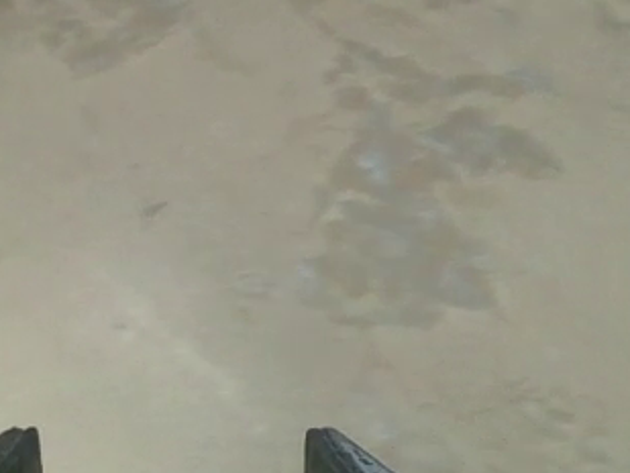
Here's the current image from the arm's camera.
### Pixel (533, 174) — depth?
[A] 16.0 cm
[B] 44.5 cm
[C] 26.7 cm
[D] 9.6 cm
B

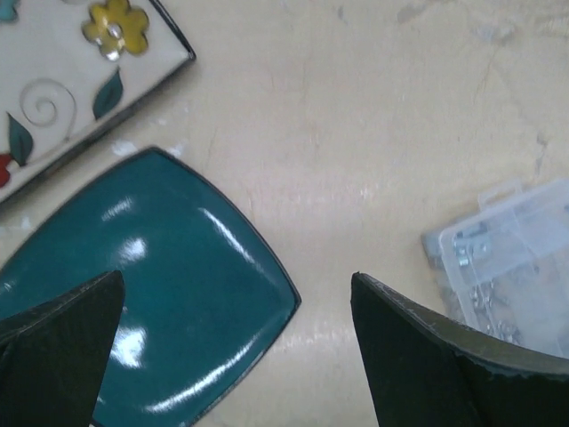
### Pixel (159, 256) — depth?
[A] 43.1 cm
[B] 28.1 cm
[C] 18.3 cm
B

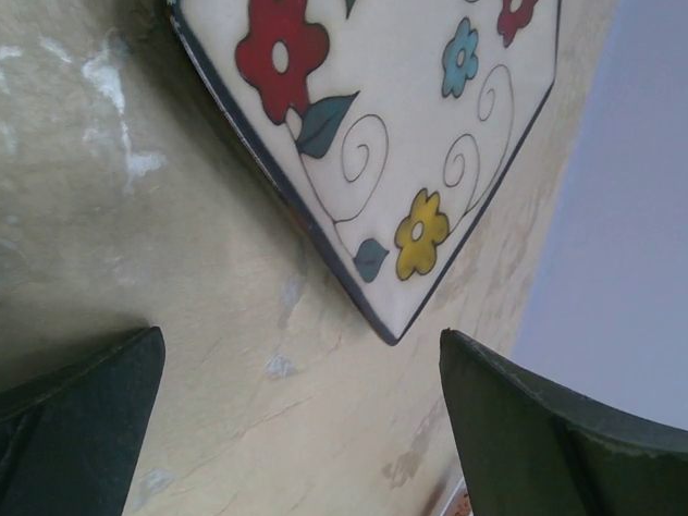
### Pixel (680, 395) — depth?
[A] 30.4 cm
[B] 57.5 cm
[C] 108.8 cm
B

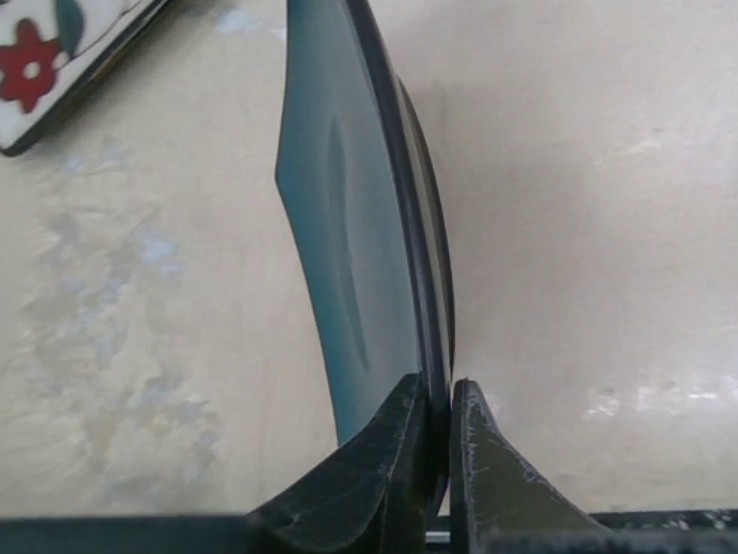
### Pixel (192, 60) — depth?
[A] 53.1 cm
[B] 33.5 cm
B

